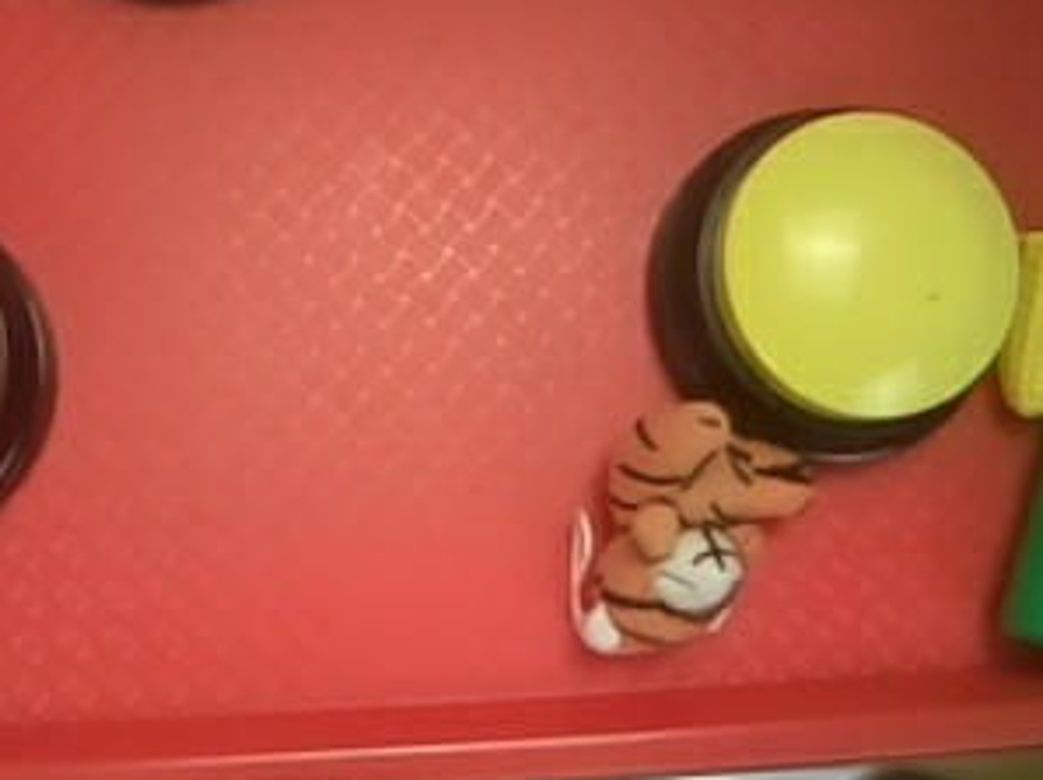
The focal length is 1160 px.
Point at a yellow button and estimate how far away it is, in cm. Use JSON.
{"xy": [866, 246], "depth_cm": 26.1}
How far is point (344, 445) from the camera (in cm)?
29.1
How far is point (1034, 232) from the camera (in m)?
0.296
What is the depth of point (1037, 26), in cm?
30.0
